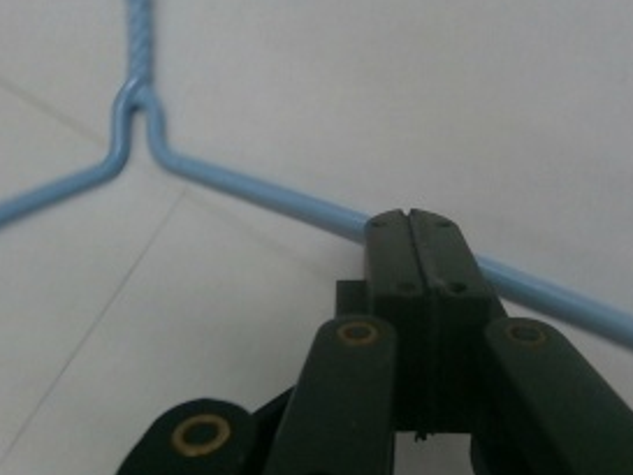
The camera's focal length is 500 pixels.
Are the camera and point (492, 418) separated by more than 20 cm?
nope
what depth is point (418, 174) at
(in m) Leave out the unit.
0.118
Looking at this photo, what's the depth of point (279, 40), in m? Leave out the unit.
0.131
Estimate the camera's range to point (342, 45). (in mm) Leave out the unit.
128
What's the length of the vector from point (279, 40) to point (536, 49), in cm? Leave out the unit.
6.5
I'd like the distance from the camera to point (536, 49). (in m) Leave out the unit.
0.119
